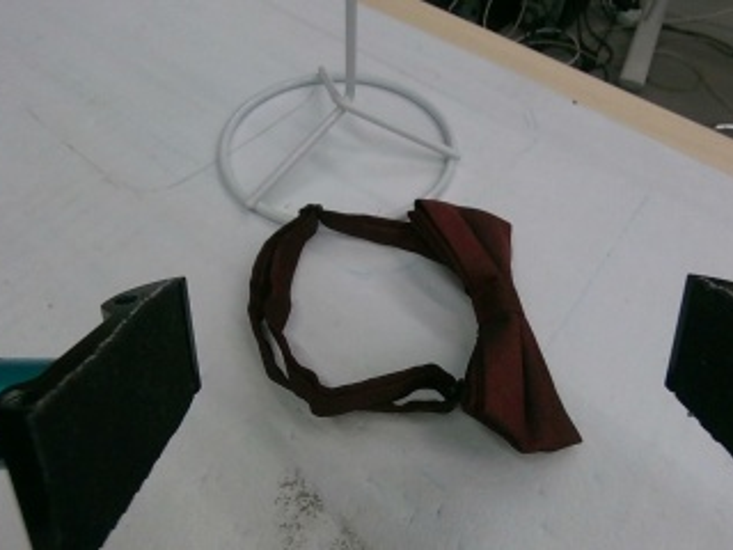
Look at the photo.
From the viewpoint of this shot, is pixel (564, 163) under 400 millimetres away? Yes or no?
yes
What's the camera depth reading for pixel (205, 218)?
about 260 millimetres
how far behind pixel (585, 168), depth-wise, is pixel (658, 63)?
about 1255 millimetres
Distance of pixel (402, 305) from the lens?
about 232 millimetres
